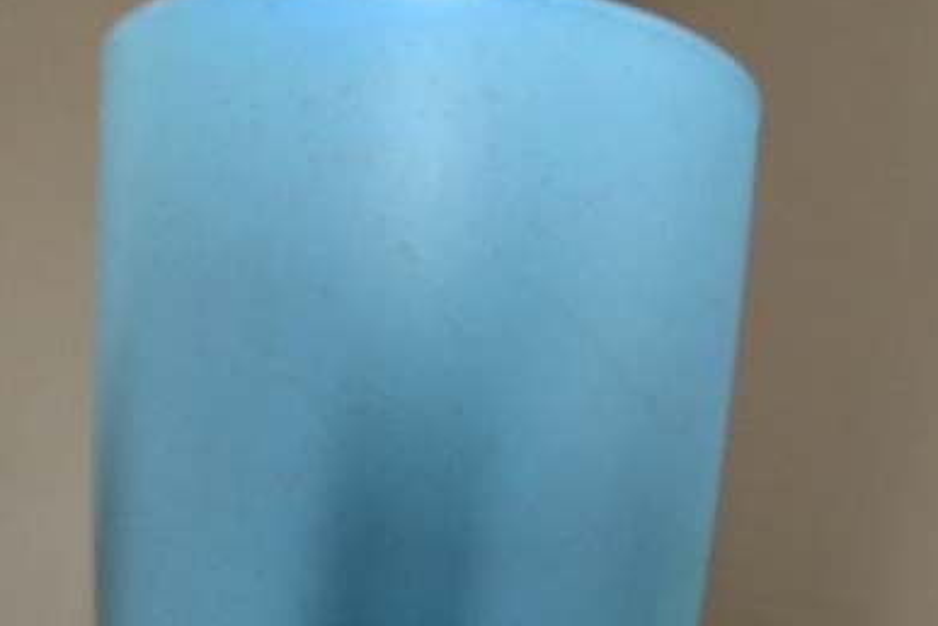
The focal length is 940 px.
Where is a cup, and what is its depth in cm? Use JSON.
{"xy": [427, 479], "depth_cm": 8.0}
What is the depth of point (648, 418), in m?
0.087
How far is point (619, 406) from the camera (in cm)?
8.5
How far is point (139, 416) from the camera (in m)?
0.085
